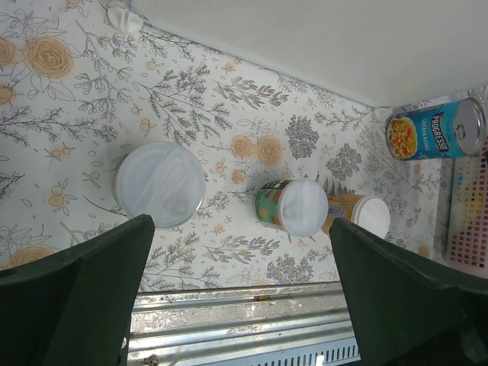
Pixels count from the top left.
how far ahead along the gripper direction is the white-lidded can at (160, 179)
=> 3.3 inches in the pointing direction.
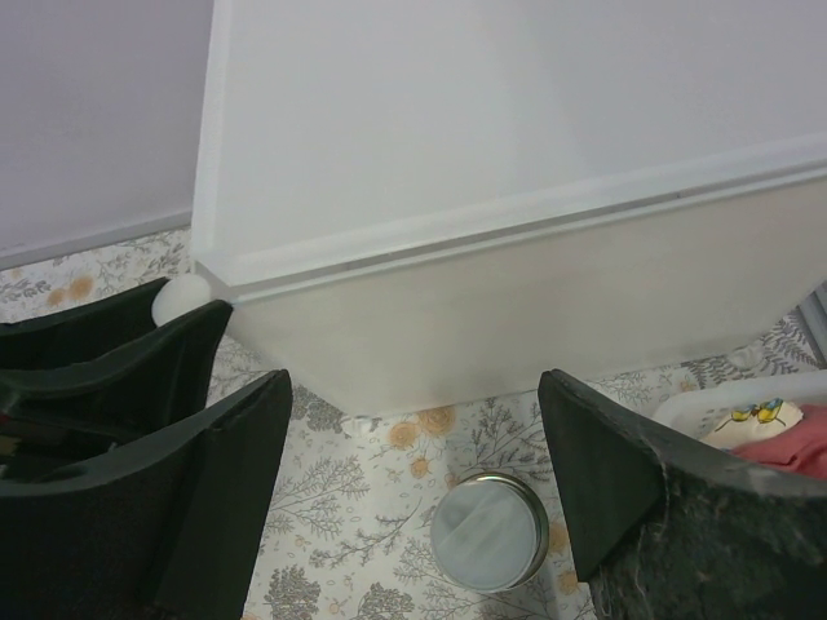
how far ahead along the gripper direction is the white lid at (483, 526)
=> 1.0 inches in the pointing direction.
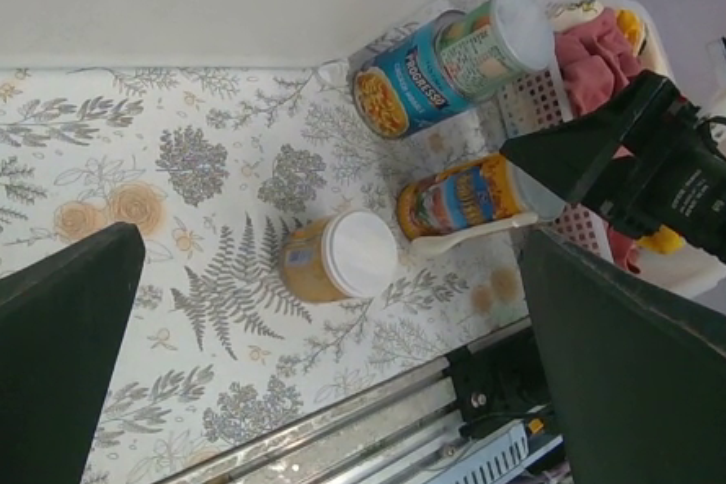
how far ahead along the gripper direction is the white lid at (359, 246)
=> 6.7 inches in the pointing direction.
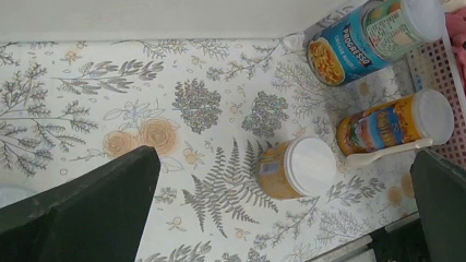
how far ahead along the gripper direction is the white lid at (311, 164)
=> 6.4 inches in the pointing direction.
